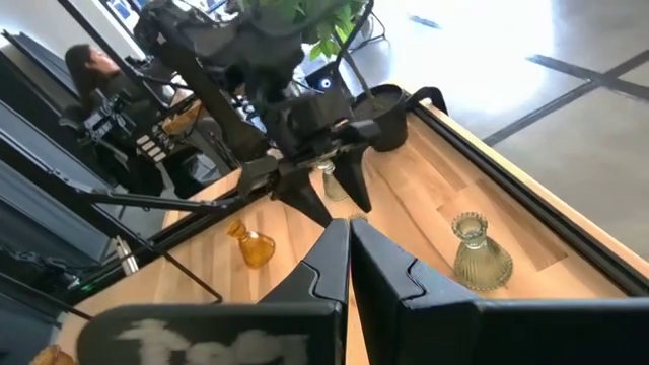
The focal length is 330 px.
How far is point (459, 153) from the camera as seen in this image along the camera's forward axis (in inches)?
23.49

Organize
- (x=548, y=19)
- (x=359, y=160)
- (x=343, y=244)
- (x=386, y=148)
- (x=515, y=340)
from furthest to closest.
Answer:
(x=548, y=19)
(x=386, y=148)
(x=359, y=160)
(x=343, y=244)
(x=515, y=340)

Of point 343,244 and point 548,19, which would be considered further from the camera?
point 548,19

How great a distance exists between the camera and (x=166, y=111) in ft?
5.700

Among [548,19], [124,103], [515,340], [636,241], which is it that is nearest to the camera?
[515,340]

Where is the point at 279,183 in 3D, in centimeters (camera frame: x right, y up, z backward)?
(-4.3, -0.3, -33.8)

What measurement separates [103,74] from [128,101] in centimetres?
21.0

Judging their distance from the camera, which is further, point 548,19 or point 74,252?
point 74,252

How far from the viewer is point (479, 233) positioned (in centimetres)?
37.6

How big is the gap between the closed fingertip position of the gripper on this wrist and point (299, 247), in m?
0.519

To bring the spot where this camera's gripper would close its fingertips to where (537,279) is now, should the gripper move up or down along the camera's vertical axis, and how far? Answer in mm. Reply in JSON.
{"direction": "down", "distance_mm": 99}

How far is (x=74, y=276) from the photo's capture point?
845 millimetres

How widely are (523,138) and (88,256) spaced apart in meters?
3.291

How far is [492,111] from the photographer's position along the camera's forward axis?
194.6 centimetres

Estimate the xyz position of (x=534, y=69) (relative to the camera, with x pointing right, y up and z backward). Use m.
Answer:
(1.330, 0.690, -2.030)

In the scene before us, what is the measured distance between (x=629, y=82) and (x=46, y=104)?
451.2cm

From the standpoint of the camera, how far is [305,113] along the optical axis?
1.104ft

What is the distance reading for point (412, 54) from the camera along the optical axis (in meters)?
3.000

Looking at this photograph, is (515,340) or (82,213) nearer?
(515,340)

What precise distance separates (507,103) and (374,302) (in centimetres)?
219.1

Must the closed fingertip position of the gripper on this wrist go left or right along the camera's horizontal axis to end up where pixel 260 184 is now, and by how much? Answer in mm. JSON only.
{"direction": "left", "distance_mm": 74}

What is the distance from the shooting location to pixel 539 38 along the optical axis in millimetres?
2244

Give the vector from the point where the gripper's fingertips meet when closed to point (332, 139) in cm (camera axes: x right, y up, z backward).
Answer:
(0.2, 6.4, -25.8)

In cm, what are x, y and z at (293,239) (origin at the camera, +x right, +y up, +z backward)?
(-5.3, -11.4, -63.8)

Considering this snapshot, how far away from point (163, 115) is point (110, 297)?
1425 millimetres

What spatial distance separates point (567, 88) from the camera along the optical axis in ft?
5.841

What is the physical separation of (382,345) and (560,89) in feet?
7.339
